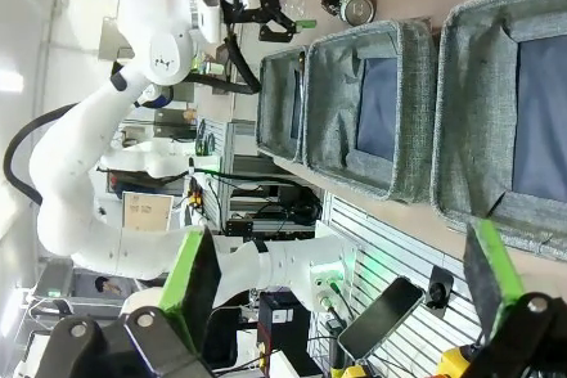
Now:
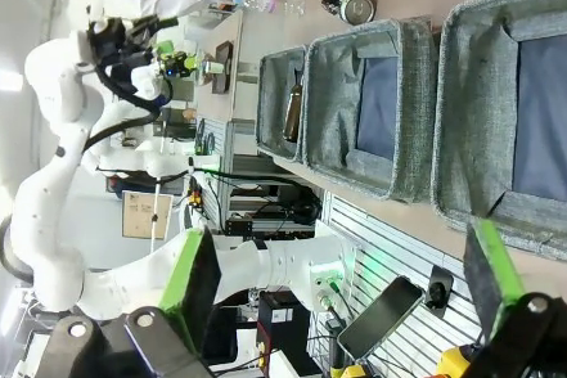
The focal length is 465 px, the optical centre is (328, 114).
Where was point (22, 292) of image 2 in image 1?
[23, 293]
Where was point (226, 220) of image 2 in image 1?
[227, 221]
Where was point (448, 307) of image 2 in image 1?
[448, 308]
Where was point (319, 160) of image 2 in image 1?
[319, 160]
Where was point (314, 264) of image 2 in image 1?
[314, 264]
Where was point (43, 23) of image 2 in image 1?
[43, 24]
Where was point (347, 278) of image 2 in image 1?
[348, 278]
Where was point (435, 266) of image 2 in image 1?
[435, 267]
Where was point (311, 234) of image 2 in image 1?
[312, 235]
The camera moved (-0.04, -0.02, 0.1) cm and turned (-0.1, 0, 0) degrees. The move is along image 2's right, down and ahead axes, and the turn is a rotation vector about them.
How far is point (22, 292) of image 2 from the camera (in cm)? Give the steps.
In image 1: (23, 293)
Lens distortion: too large to triangulate
Depth ≈ 396.7 cm
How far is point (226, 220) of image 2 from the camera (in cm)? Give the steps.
In image 1: (227, 221)
Lens distortion: small
Corrected for the turn = (227, 221) rotated by (0.1, 0, 0) degrees = (227, 220)
Disparity in x = 227 − 226 = 1 px, too small to triangulate
Depth ≈ 244.4 cm
